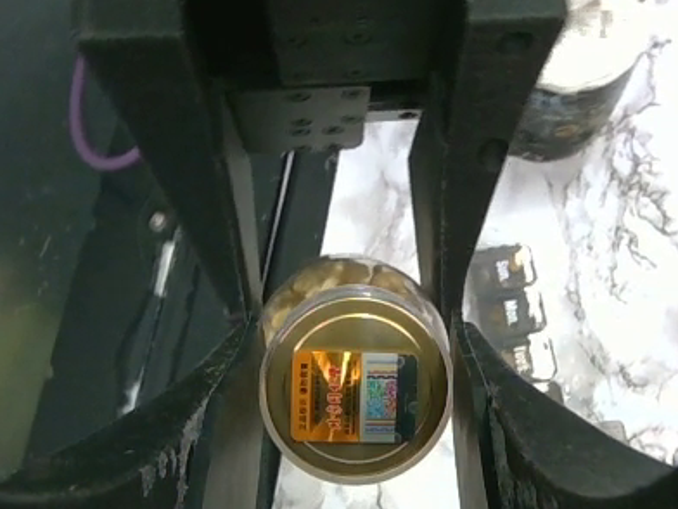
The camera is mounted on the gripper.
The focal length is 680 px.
What distance separates the surface at (x=40, y=73) from the surface at (x=519, y=87)?
A) 21.5 cm
B) 14.7 cm
C) 31.4 cm
D) 46.0 cm
D)
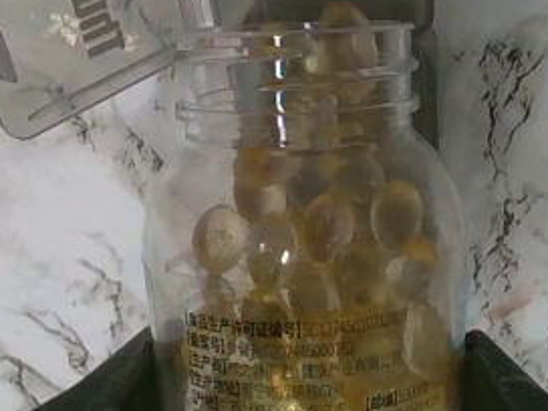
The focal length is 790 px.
What distance separates the surface at (x=49, y=17) from the surface at (x=55, y=403)?
A) 9.7 cm
B) 5.5 cm
C) 30.6 cm
D) 17.2 cm
B)
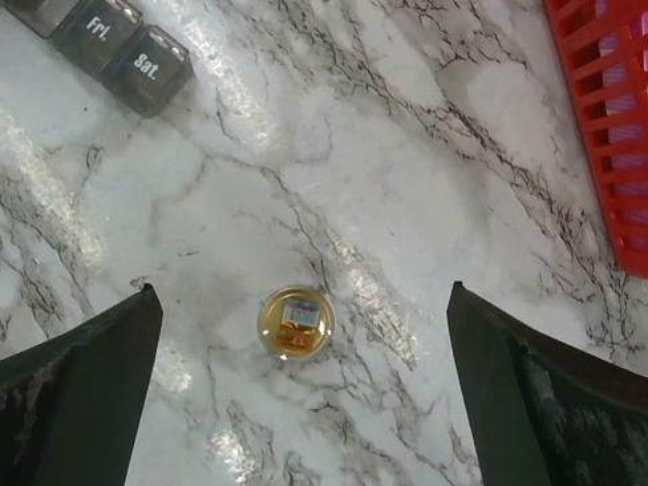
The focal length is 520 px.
What distance separates the surface at (x=291, y=112) from the surface at (x=203, y=426)?
A) 33.7 cm
B) 17.3 cm
B)
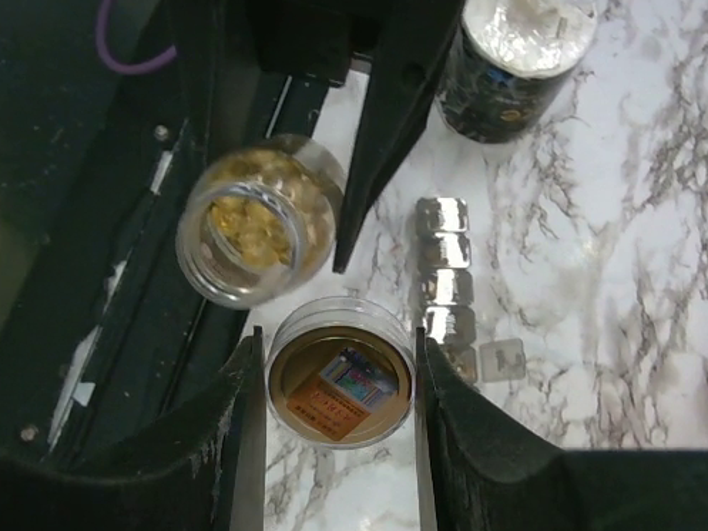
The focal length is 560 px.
What distance separates the surface at (x=175, y=106) from the surface at (x=54, y=308)?
A) 4.3 cm
B) 8.8 cm
C) 18.2 cm
C)
